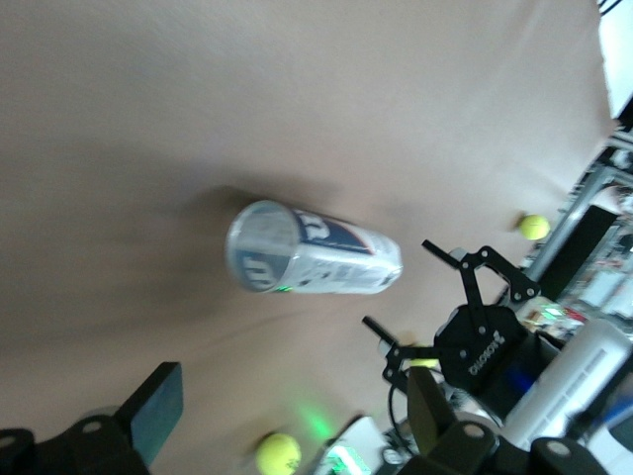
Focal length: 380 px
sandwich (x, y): no sandwich in view
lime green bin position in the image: not found
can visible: true
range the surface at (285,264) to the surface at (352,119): 16.4 cm
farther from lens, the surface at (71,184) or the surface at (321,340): the surface at (321,340)
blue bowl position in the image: not in frame
